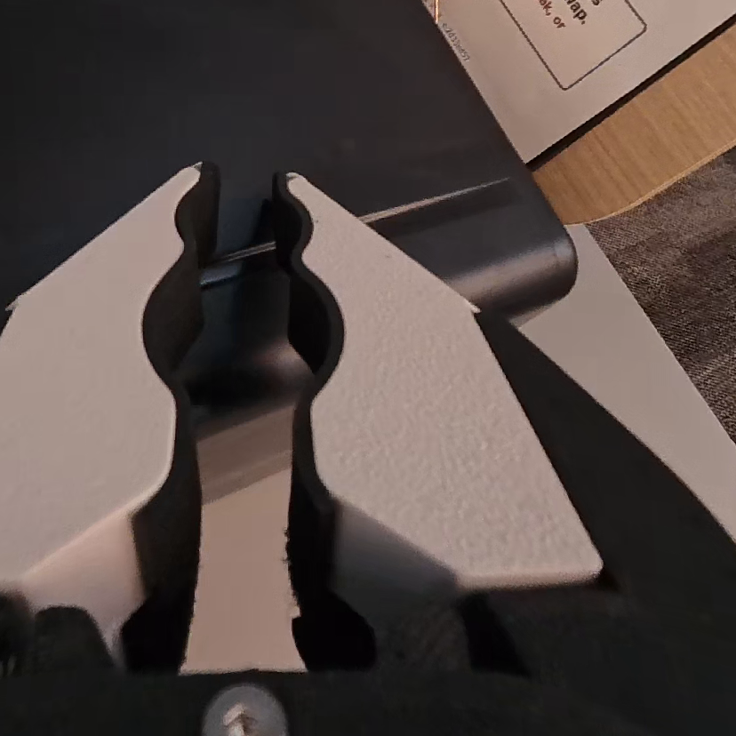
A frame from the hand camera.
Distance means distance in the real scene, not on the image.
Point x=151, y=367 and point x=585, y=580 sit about 2.0 inches from each other.
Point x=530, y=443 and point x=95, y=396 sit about 1.9 inches from each other.
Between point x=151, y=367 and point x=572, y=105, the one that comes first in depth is point x=151, y=367.
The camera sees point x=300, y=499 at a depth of 3.1 inches.
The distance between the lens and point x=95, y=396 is 3.2 inches.
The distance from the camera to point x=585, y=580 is 2.9 inches.
